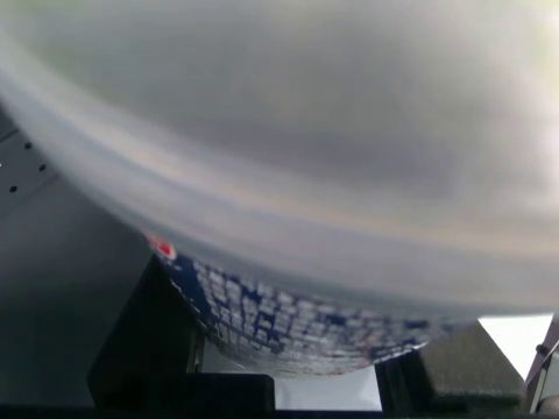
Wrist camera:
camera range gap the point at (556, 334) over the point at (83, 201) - 14.6 centimeters.
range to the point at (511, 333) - 41.1 centimeters.
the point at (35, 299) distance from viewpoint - 21.6 centimeters.
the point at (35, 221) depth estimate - 24.2 centimeters.
